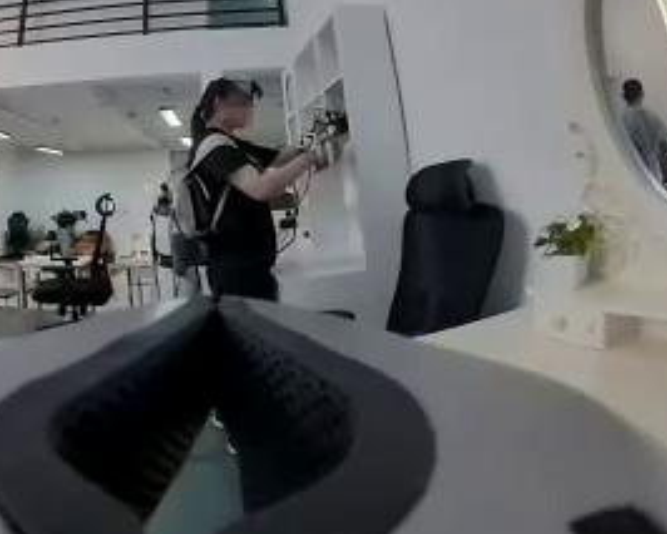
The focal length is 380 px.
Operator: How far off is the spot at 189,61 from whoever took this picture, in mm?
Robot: 3169 mm
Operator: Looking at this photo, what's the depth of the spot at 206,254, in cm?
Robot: 149.4 cm
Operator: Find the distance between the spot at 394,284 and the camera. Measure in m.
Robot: 1.640 m
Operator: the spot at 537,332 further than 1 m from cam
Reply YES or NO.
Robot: NO
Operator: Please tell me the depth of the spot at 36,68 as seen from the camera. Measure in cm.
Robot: 277.6 cm
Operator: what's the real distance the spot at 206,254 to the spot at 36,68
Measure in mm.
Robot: 3452 mm
